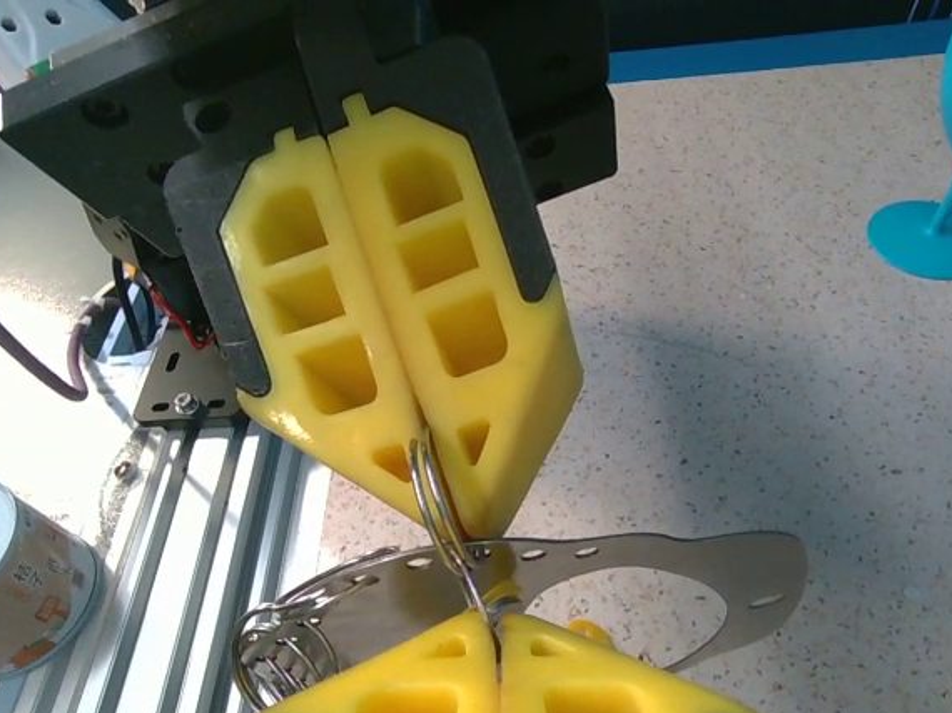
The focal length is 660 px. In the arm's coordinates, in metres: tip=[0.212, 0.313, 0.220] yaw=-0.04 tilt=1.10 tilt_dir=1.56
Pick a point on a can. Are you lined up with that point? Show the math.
Can: at (5, 576)
Going straight down, the gripper lands: below the image
Offset right in the image ≈ -0.219 m
Offset up in the image ≈ 0.078 m
Image right, in the arm's axes = (cos(yaw), sin(yaw)) = (cos(-0.04), sin(-0.04)) = (0.999, -0.040)
Image up, in the arm's axes = (-sin(yaw), cos(yaw)) = (0.040, 0.999)
Move = offset right × image right + offset up × image up = -0.219 × (0.999, -0.040) + 0.078 × (0.040, 0.999) = (-0.216, 0.087) m
Target = tip + move = (0.212, 0.313) + (-0.216, 0.087) = (-0.004, 0.400) m
Distance to move = √((-0.216)² + 0.087²) = 0.233 m
Lined up (within 0.02 m)? 0.233 ≥ 0.02, so no
